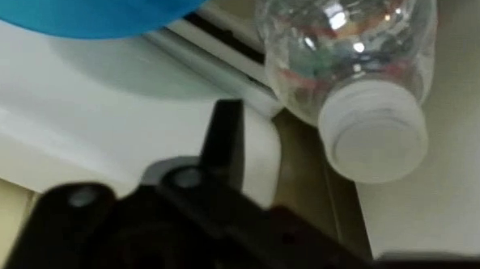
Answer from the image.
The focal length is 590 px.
Input: With an aperture of 50 millimeters, is the gripper too narrow for the white cap at [369, 120]?
Output: nope
Input: To be centred horizontally in the shot, must the white cap at [369, 120] move to the right or to the left?
Output: left
